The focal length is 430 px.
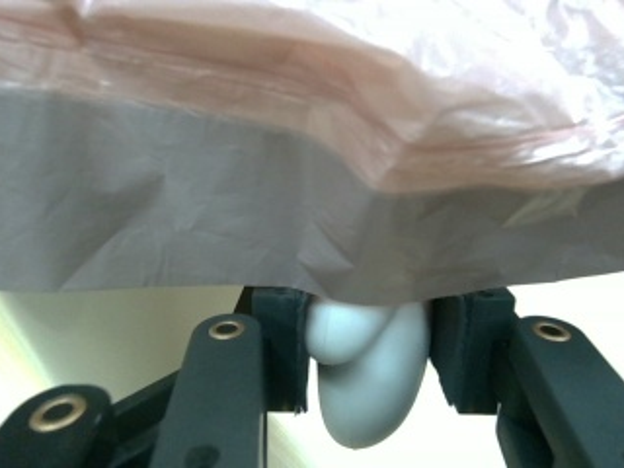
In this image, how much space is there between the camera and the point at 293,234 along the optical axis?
6.9 cm

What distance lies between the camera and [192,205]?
6.6cm

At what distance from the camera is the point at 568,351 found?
6.4 cm

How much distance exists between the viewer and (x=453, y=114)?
0.191 ft

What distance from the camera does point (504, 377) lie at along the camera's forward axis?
73 millimetres

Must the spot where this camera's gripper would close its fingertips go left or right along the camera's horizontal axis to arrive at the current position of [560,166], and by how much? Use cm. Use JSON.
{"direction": "right", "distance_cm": 2.1}

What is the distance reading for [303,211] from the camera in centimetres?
6.7

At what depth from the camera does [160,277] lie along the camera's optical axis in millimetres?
72

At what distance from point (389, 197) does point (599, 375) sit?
0.04 meters

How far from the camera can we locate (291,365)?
0.254 ft

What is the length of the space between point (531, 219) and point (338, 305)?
0.113 ft

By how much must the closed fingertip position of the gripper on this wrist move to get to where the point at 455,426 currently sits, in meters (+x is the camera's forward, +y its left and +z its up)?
(0.187, -0.090, -0.132)

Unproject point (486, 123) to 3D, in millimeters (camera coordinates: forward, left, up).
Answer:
(59, -25, 16)

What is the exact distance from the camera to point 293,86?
2.41 inches

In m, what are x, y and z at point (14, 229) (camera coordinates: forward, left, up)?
(0.065, 0.044, 0.001)

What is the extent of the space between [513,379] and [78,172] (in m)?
0.08

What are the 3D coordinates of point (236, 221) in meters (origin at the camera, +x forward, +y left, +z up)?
(0.068, 0.012, 0.002)

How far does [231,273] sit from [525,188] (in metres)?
0.05

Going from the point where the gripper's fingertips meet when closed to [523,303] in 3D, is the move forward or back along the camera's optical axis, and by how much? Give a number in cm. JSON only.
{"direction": "forward", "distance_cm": 28.5}

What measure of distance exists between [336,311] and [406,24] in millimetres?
48

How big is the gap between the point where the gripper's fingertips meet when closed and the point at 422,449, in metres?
0.23
